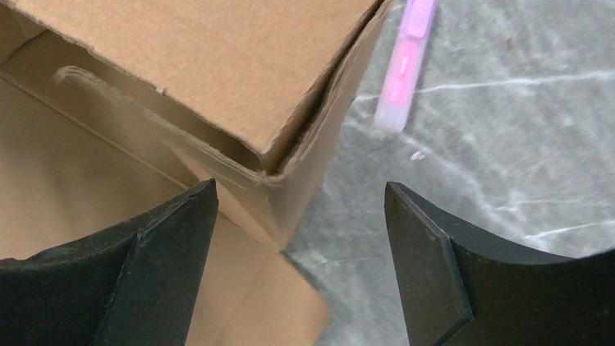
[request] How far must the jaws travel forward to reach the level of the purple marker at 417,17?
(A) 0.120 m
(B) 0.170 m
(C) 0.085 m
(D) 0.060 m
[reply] (B) 0.170 m
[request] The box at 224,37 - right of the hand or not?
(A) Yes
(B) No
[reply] (B) No
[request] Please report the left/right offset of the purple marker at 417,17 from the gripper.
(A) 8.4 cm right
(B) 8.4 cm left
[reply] (A) 8.4 cm right
